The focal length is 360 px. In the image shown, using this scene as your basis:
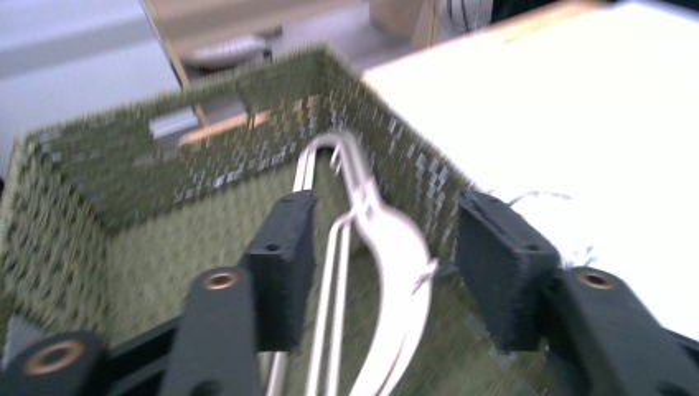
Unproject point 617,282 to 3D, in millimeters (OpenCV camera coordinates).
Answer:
(48, 15, 64)

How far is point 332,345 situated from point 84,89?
133.7cm

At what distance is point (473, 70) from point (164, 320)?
0.49 metres

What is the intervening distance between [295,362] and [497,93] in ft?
1.32

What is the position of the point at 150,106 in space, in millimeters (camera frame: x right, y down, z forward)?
(-166, -76, 296)

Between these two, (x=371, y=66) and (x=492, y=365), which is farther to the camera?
(x=371, y=66)

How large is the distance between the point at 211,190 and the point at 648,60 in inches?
23.49

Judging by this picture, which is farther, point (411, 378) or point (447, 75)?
point (447, 75)

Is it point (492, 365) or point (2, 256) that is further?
point (492, 365)

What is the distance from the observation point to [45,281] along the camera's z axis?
221 millimetres

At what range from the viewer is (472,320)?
0.27m

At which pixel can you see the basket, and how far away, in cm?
(351,273), 30.1 cm

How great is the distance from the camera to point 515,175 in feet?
1.19

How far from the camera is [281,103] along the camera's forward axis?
0.35 m

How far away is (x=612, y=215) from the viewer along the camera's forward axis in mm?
322

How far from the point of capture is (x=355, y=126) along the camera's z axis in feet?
1.07

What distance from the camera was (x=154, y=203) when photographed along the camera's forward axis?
351mm

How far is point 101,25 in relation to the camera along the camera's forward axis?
109.7 centimetres
